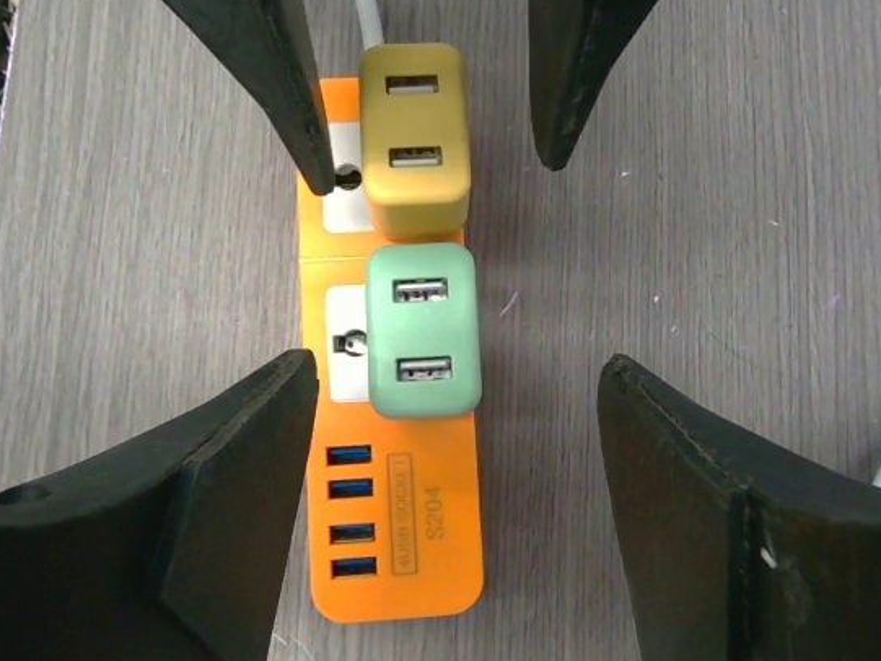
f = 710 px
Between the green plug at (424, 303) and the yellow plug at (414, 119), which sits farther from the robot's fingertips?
the yellow plug
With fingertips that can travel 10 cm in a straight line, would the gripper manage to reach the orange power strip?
yes
